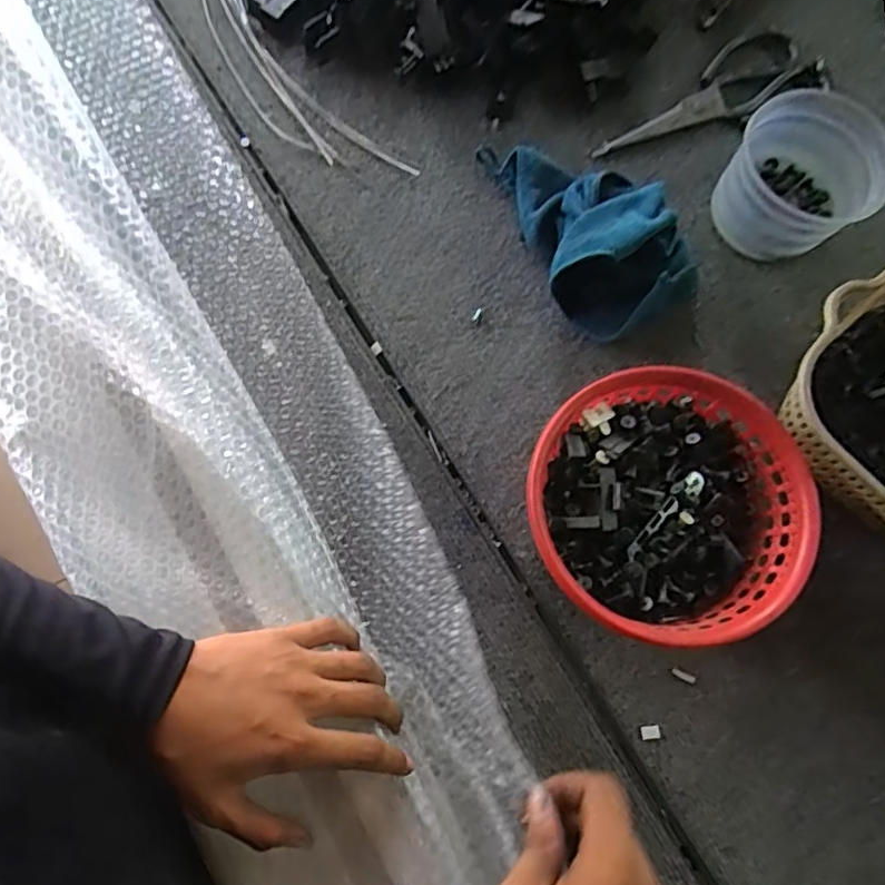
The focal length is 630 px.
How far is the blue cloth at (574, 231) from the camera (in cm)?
51.6
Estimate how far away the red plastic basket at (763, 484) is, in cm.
46.5
